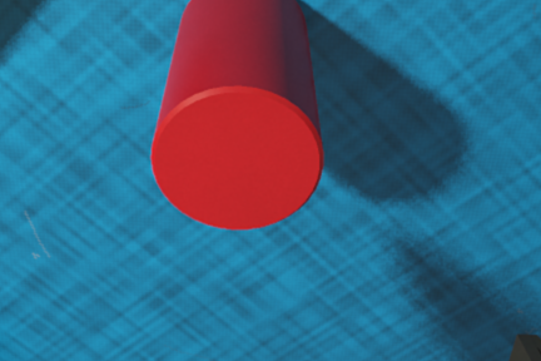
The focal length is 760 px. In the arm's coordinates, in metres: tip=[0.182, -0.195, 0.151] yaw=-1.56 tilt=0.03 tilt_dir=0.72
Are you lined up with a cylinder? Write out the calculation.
Cylinder: pixel (239, 108)
Where the gripper would land: (246, 143)
Offset right in the image ≈ -0.002 m
Offset up in the image ≈ 0.009 m
Image right, in the arm's axes = (cos(yaw), sin(yaw)) = (cos(-1.56), sin(-1.56)) = (0.011, -1.000)
Image up, in the arm's axes = (-sin(yaw), cos(yaw)) = (1.000, 0.011)
Move = offset right × image right + offset up × image up = -0.002 × (0.011, -1.000) + 0.009 × (1.000, 0.011) = (0.009, 0.002) m
New position = tip + move = (0.182, -0.195) + (0.009, 0.002) = (0.191, -0.193) m
Length of the move = √(0.009² + 0.002²) = 0.009 m
Lined up (within 0.02 m)? 0.009 < 0.02, so yes
